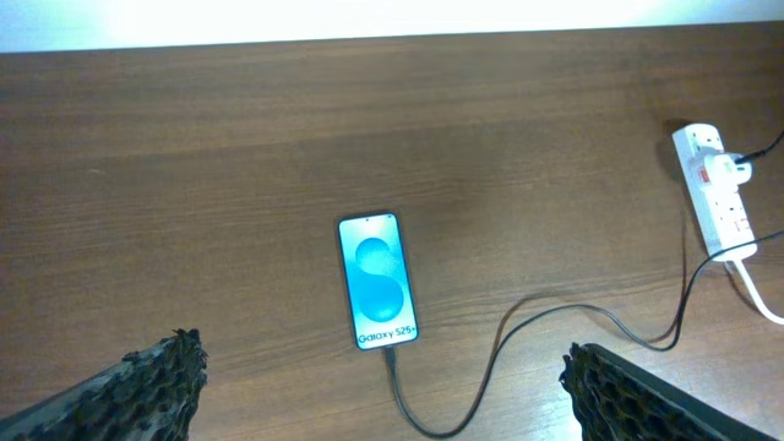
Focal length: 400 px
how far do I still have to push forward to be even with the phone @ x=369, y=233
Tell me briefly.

36.9 centimetres forward.

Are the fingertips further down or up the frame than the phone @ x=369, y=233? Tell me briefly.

The fingertips are further down in the frame.

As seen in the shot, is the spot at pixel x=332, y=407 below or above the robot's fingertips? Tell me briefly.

In the shot, the spot at pixel x=332, y=407 is below the robot's fingertips.

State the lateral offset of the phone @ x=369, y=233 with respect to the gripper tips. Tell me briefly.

Something like 2.9 centimetres to the left.

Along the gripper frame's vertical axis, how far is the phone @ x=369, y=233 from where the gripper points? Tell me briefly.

Move 16.0 centimetres down.

